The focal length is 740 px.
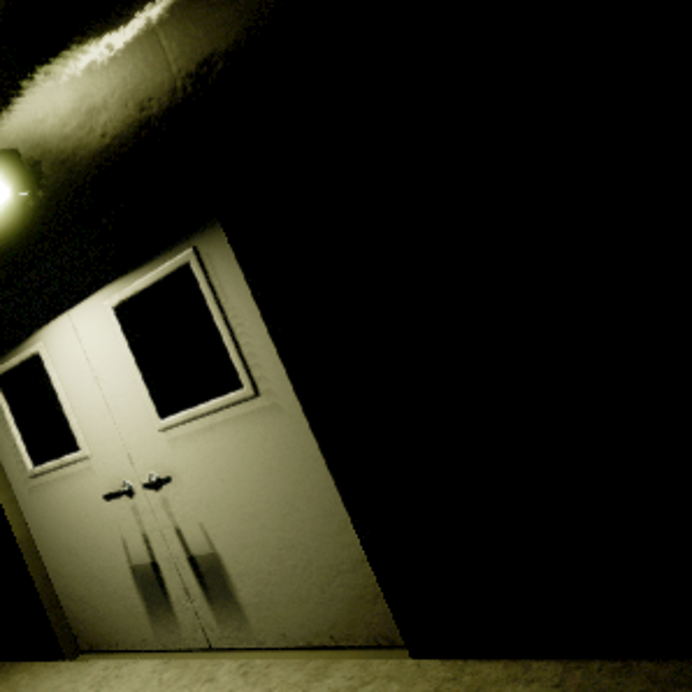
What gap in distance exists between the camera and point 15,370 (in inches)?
187

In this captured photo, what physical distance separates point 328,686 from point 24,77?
3.36 meters

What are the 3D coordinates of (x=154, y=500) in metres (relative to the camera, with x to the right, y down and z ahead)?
(-1.14, 0.90, 4.25)

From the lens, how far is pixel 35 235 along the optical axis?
4.00 metres

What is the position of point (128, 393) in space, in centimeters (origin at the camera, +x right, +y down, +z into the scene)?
(-126, 27, 411)

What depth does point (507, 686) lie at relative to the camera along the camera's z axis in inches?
115

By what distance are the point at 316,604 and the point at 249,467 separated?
0.75 m

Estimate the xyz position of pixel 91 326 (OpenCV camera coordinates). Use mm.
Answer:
(-1491, -117, 4131)

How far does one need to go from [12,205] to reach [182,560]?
7.39ft

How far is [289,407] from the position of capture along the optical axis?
11.5ft

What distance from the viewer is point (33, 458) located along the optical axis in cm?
491

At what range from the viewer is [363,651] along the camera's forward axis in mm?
3672

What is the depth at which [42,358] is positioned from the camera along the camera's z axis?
4.46 metres

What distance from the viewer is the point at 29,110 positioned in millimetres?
3734

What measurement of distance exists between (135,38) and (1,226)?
1612 mm

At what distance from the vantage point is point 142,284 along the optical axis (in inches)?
149
